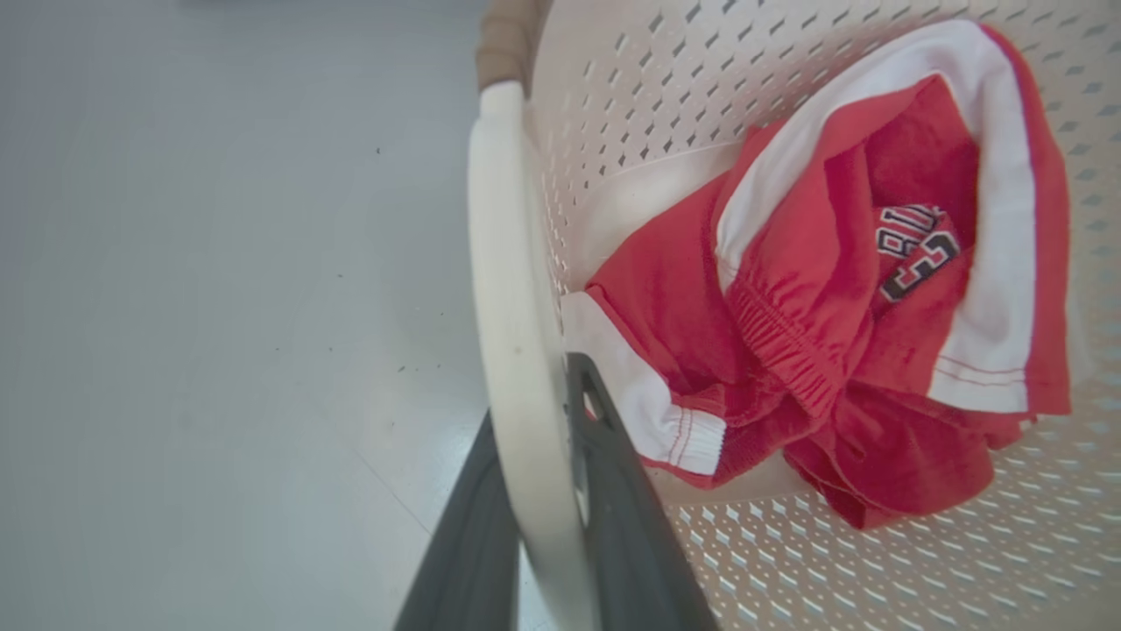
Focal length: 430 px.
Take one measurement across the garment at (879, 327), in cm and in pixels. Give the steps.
Physical span ≈ 17.7 cm
Edge pixels: (748, 135), (986, 484)
Span in pixels = √((986 - 748)² + (484 - 135)²) = 422 px
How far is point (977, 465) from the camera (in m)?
0.168
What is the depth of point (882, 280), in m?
0.174
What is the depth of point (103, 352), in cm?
21.7
